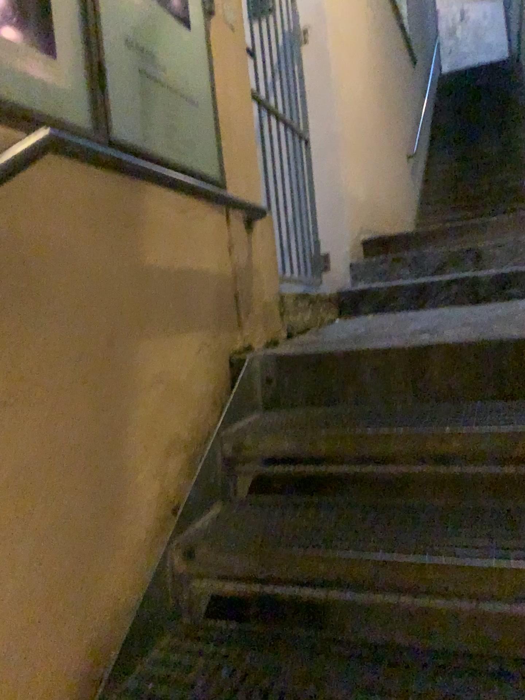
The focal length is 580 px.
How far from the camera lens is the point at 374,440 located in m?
1.35

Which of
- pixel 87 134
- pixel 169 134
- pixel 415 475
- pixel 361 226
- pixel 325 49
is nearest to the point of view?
pixel 87 134

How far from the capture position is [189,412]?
1.59m

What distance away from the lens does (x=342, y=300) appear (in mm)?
3123

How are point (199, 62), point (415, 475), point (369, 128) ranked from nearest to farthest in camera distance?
point (415, 475), point (199, 62), point (369, 128)

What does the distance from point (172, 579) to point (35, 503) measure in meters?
0.37

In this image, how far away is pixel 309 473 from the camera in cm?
144

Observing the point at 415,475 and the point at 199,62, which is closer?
the point at 415,475

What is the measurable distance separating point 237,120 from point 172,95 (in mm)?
453

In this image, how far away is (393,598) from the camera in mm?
1094

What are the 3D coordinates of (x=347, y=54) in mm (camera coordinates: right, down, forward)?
(622, -2079, 4219)

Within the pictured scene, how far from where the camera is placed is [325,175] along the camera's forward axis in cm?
358

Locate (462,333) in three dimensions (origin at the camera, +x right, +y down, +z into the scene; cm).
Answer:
(75, -3, 218)

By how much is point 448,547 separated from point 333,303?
1.93 m

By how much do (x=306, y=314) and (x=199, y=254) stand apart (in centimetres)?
102

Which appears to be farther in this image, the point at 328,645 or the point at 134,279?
the point at 134,279

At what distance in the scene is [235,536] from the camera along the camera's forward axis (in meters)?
1.29

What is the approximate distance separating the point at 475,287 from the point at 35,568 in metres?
2.55

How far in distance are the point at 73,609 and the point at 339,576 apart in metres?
0.49

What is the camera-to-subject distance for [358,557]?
44.9 inches

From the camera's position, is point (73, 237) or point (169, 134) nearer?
point (73, 237)

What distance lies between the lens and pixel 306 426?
1515 millimetres

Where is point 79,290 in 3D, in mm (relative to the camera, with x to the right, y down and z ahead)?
(-372, -107, 1192)
